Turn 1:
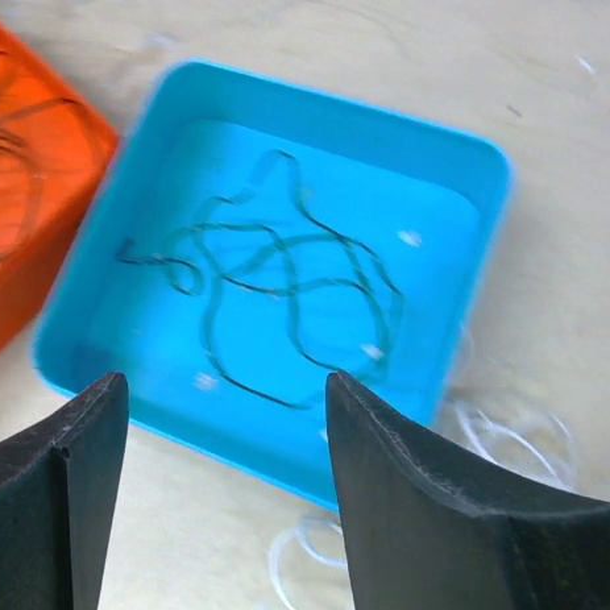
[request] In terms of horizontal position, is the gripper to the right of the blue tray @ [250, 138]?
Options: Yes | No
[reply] No
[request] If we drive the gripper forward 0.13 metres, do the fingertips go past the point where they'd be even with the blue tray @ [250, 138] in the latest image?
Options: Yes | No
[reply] No
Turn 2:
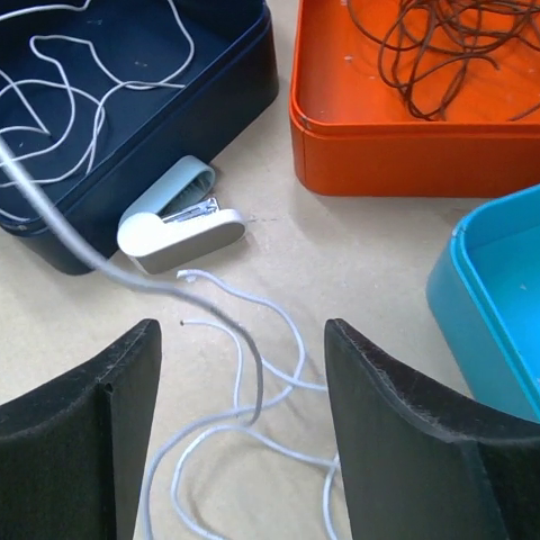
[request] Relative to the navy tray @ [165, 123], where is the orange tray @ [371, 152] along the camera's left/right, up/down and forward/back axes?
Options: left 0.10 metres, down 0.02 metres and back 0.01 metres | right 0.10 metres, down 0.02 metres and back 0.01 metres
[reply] right 0.10 metres, down 0.02 metres and back 0.01 metres
